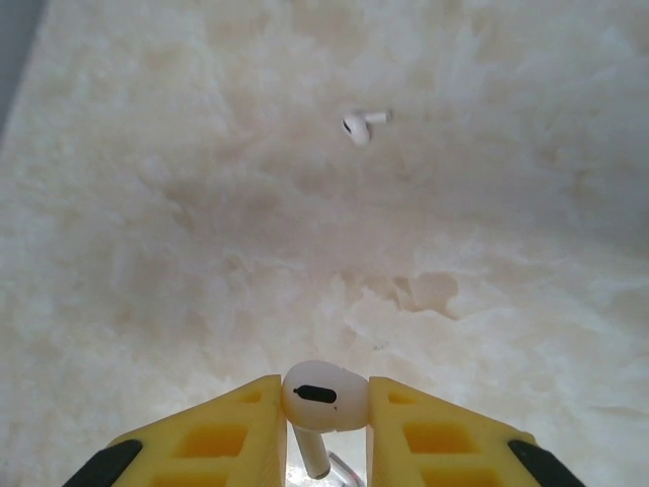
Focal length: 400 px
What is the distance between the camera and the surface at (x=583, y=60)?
About 9.4 inches.
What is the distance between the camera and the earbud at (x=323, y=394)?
About 3.3 inches.
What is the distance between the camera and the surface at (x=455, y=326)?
About 9.4 inches.
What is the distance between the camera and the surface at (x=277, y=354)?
About 11.1 inches.
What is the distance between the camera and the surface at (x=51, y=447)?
About 13.7 inches.
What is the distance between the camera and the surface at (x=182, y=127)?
About 14.0 inches.
